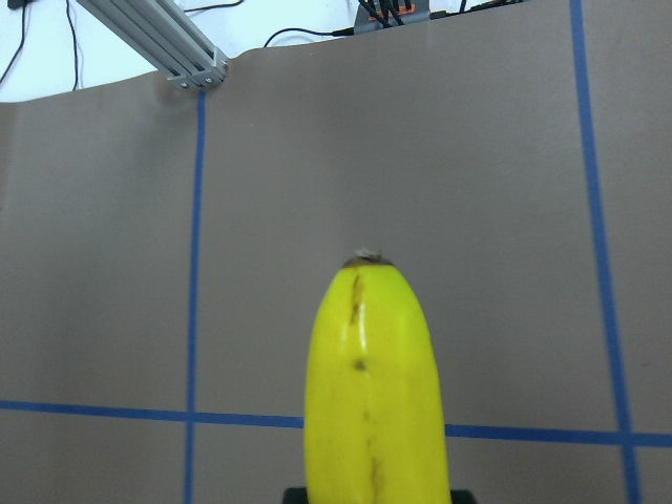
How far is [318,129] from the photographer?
520mm

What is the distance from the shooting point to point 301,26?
672mm

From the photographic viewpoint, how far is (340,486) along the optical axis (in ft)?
0.405

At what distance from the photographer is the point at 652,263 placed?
0.389m

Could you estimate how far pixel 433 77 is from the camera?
1.592 feet

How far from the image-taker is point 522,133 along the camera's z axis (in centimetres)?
44.4

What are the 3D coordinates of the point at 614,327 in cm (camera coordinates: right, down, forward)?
(22.4, 6.2, 38.9)

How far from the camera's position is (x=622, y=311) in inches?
15.35

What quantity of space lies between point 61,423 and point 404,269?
44.3cm

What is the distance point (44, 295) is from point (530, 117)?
602 mm

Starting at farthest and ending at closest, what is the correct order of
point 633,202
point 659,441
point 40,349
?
point 40,349 > point 633,202 > point 659,441

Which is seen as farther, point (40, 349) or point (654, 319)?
point (40, 349)

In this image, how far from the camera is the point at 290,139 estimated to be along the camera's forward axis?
1.738 ft

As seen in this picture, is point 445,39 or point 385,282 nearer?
point 385,282

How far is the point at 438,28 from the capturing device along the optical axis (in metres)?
0.493

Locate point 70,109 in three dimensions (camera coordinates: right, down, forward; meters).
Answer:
(-0.363, -0.192, 0.661)

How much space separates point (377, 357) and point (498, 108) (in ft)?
1.274

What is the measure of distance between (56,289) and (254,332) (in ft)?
0.958

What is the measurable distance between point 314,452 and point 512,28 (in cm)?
46.2

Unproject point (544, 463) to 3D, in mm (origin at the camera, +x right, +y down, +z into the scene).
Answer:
(167, 171, 388)

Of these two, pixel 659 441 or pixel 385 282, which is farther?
pixel 659 441

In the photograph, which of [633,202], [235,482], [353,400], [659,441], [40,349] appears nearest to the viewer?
[353,400]

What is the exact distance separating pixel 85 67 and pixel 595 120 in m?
0.798
